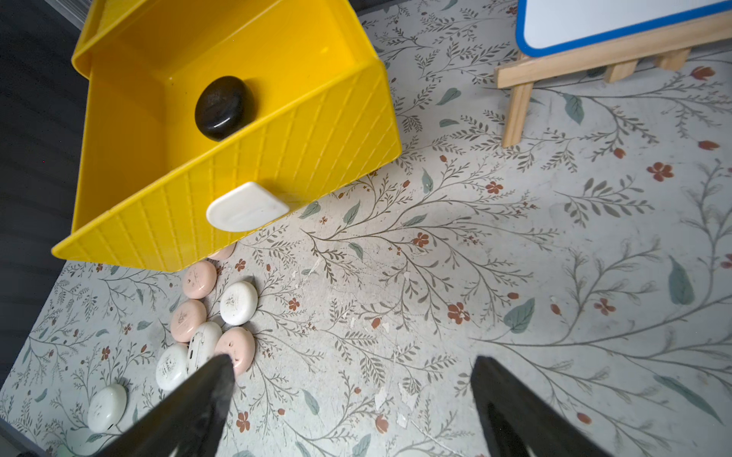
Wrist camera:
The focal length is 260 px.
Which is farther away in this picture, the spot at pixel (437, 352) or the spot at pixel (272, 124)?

The spot at pixel (437, 352) is further.

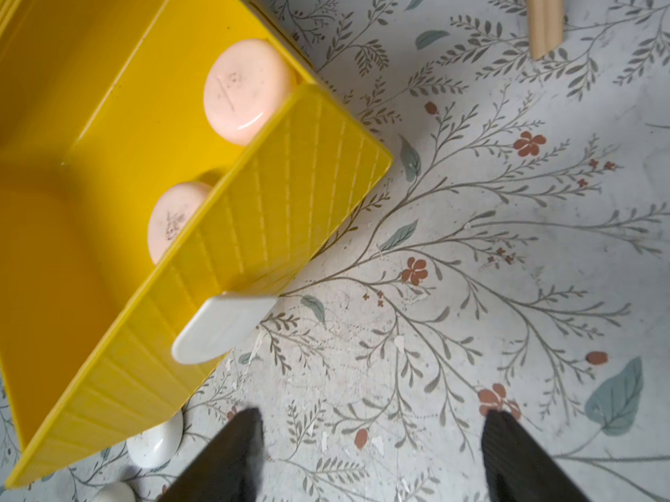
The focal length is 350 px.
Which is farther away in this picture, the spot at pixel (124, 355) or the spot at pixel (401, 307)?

The spot at pixel (401, 307) is further.

